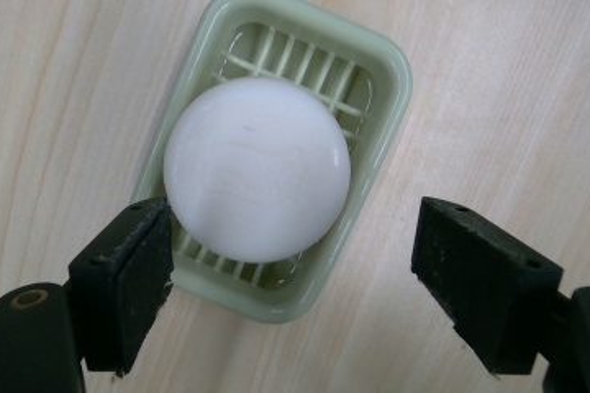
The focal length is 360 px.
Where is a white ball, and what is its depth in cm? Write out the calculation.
Pixel: (256, 166)
Endpoints: (164, 169), (349, 169)
Apparent size = 349 - 164 = 185 px
Actual size ≈ 6.2 cm
Depth = focal length · actual size / apparent size = 360 · 6.2 / 185 = 12.1 cm
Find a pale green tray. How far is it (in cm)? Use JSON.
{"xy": [276, 38], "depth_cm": 14.6}
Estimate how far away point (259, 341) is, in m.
0.180
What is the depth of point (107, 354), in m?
0.070
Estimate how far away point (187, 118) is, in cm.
11.7
